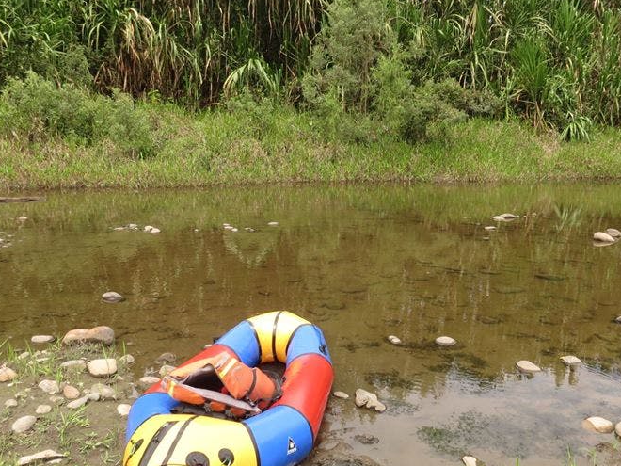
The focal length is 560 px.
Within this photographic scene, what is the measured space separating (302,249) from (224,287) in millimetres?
1462

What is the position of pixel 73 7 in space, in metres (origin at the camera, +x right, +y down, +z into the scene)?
(-4.79, -4.58, 11.83)

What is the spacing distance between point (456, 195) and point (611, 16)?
25.2 ft

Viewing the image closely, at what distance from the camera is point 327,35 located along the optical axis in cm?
1201

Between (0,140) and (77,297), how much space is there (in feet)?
21.6

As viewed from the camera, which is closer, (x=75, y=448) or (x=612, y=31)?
(x=75, y=448)

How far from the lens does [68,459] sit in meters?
2.54

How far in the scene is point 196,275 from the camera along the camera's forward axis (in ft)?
17.4

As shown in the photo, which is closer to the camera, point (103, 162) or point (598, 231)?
point (598, 231)

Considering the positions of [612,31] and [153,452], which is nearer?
[153,452]

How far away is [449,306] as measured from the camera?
15.0ft

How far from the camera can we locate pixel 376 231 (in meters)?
7.10

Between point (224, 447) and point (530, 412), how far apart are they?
5.53ft

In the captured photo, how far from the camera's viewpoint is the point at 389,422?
9.54ft

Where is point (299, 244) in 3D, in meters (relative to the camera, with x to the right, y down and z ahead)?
(-0.12, 0.13, 6.43)

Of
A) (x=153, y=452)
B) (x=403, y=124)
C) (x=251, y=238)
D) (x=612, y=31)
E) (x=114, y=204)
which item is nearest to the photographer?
(x=153, y=452)

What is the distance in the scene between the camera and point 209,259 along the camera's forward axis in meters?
5.82

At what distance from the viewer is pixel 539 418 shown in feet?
9.46

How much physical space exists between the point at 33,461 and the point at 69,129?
8.87 m

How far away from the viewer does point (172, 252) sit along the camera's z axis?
602 cm

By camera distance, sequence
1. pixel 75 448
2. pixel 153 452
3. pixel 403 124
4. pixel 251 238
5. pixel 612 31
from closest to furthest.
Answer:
pixel 153 452
pixel 75 448
pixel 251 238
pixel 403 124
pixel 612 31

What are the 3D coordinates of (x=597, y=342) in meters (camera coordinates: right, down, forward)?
(2.04, 0.77, 3.83)

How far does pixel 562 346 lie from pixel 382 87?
8089 millimetres
